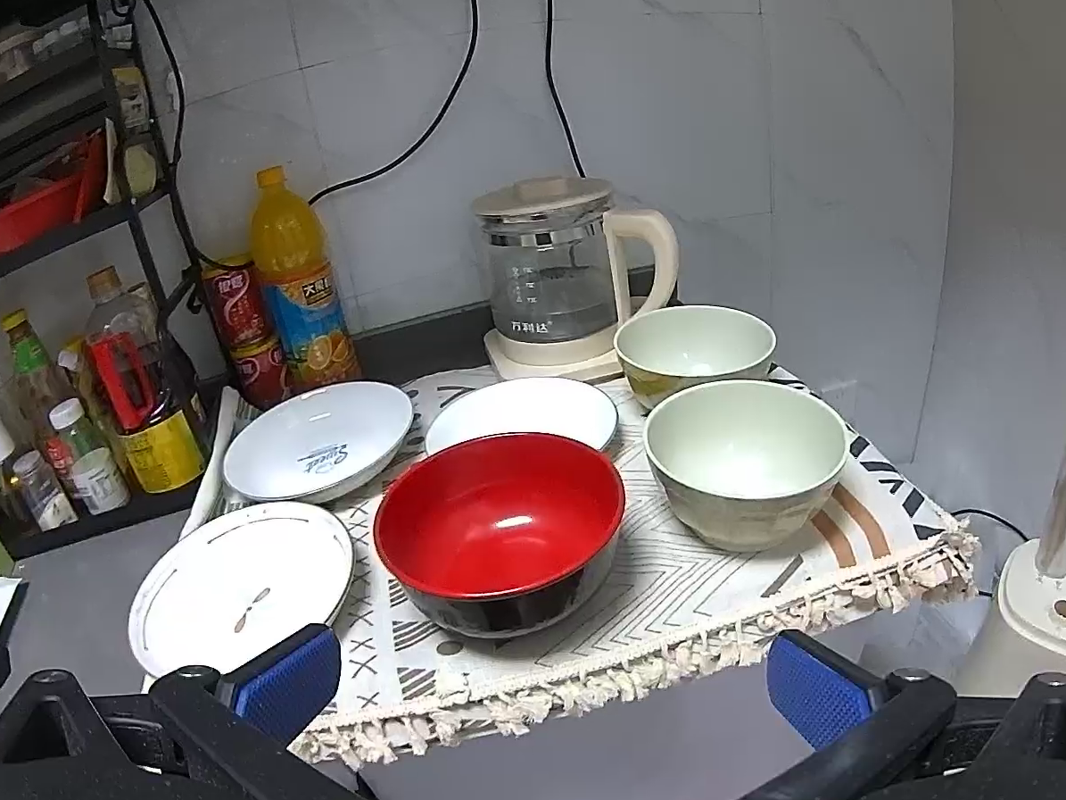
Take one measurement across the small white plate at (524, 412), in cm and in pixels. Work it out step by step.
Real size ≈ 17.4 cm
Edges: (436, 416), (617, 415)
Size in the image = √((617 − 436)² + (416 − 415)²) = 181 px
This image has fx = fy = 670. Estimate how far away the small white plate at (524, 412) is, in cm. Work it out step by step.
Distance from the camera = focal length × real size ÷ size in the image = 670 × 17.4 ÷ 181 = 64.4 cm
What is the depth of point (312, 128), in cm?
65.5
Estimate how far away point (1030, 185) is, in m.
0.76
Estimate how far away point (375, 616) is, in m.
0.47
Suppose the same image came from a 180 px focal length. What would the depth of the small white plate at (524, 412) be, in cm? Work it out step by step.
Distance from the camera = focal length × real size ÷ size in the image = 180 × 17.4 ÷ 181 = 17.3 cm
